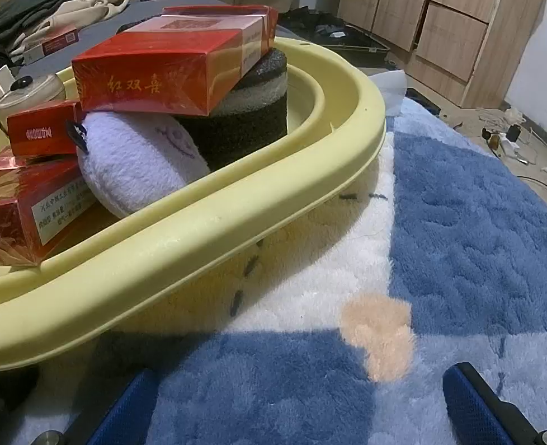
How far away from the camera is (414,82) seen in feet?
4.924

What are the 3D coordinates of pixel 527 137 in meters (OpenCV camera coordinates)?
(1.161, -0.435, 1.276)

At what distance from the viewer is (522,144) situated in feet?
3.977

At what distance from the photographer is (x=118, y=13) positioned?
478mm

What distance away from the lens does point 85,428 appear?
67 millimetres

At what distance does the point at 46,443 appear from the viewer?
0.059 metres

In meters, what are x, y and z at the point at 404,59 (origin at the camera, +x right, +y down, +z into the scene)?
(0.630, -0.837, 1.532)

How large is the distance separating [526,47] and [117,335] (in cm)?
193.0

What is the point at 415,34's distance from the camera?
140.7cm

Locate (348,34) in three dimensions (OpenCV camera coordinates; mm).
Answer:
(338, -920, 1493)

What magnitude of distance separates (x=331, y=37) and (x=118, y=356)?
1650 mm

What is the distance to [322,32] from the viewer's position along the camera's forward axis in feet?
4.803

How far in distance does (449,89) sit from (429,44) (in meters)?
0.238

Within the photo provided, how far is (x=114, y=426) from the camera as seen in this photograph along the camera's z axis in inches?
2.88

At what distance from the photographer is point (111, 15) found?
1.536ft
